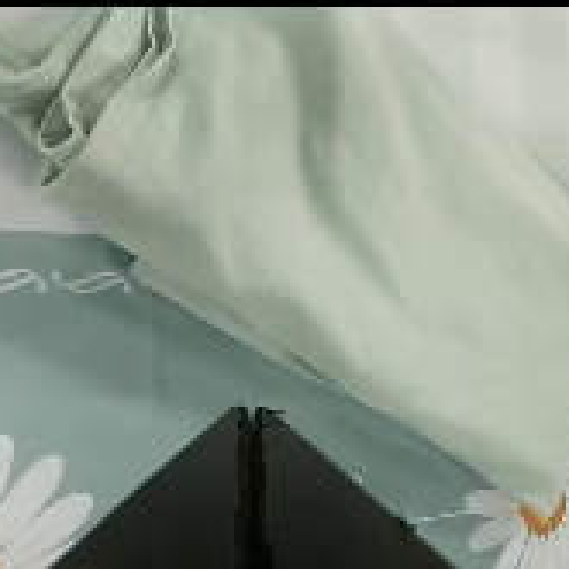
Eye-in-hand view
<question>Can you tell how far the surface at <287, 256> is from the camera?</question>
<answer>15.0 inches.</answer>
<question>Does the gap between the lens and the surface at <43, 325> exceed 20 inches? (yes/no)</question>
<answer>No.</answer>
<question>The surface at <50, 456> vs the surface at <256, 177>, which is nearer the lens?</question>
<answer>The surface at <50, 456>.</answer>
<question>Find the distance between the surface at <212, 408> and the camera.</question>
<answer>13.8 inches.</answer>
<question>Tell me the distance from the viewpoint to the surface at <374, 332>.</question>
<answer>15.6 inches.</answer>
